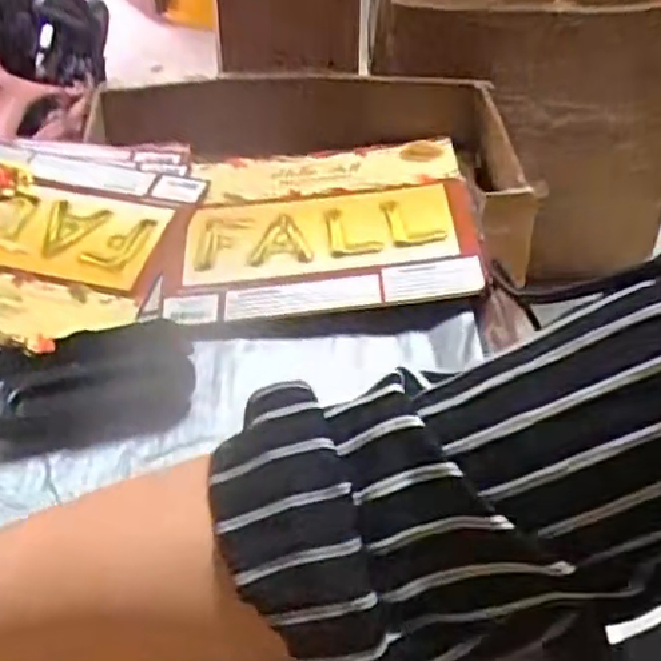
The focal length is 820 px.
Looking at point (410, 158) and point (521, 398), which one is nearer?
point (521, 398)

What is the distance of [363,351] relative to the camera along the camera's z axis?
476 millimetres

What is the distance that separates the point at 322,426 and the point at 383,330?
0.658 feet

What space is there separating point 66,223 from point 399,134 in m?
0.952

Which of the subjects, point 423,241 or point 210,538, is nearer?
point 210,538

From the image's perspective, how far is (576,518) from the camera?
0.244m

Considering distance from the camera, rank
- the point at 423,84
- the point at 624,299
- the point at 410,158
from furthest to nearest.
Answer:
the point at 423,84 > the point at 410,158 > the point at 624,299

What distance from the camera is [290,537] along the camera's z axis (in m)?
0.265

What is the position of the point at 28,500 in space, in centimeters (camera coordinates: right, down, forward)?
(-14.6, 8.2, 39.5)

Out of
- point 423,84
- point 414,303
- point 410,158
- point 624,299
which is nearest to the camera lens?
point 624,299

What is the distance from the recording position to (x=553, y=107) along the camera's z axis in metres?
1.258

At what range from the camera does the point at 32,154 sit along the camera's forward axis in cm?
57.4

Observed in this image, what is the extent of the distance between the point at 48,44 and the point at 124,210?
1.211m

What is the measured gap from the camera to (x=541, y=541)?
0.821 feet

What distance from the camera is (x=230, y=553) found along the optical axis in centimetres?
26.8

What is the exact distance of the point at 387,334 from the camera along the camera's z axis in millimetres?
476

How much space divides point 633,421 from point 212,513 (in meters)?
0.137

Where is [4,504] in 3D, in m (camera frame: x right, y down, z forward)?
(-0.158, 0.084, 0.394)

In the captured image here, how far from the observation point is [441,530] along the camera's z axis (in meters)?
0.258

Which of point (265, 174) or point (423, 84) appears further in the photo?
point (423, 84)

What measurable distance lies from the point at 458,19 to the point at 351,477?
3.872ft

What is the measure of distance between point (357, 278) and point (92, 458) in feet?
0.594

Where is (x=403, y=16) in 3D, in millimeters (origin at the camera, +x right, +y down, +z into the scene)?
(117, -501, 1320)
